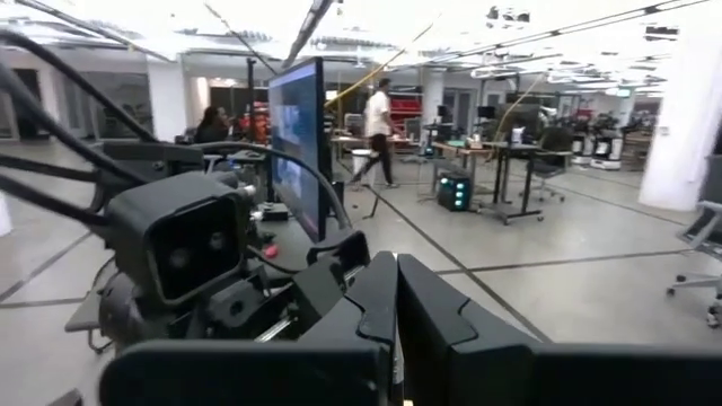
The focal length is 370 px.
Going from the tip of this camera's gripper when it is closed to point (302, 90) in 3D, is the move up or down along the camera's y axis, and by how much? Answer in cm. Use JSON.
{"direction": "up", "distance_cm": 29.9}

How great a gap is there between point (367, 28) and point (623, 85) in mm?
4301

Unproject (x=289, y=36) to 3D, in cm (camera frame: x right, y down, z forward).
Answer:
(-104.6, -244.7, 528.5)

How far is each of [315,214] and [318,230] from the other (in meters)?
0.040

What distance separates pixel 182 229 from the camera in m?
0.158

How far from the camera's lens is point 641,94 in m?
6.024

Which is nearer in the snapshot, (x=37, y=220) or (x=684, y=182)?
(x=37, y=220)

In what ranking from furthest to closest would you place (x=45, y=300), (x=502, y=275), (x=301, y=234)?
(x=502, y=275) → (x=45, y=300) → (x=301, y=234)

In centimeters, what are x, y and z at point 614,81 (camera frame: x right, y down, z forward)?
(414.7, -203.0, 595.2)

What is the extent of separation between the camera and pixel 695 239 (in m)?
2.762

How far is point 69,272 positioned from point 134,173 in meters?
3.633

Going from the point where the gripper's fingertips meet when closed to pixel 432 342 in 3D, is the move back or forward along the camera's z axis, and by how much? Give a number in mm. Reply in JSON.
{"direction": "back", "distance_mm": 42}

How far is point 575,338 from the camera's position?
2.412 m

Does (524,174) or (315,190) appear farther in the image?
(524,174)

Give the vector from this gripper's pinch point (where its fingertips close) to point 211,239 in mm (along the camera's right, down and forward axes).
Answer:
(-81, -3, 61)

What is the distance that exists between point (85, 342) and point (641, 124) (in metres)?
7.831

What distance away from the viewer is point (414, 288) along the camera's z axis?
0.080 metres

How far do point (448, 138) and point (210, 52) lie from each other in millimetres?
3852

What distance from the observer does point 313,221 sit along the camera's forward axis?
2.949 feet

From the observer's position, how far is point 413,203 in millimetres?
5378

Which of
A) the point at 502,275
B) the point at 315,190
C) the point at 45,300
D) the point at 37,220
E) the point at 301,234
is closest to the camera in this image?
the point at 315,190

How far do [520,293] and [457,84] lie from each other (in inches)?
161.03

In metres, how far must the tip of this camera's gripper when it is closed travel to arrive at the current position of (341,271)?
0.091

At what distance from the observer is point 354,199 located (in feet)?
17.988

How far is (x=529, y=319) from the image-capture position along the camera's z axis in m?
2.611

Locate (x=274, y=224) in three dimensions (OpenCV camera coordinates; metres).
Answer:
(-0.329, 0.074, 1.391)

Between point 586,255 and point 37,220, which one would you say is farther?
point 37,220
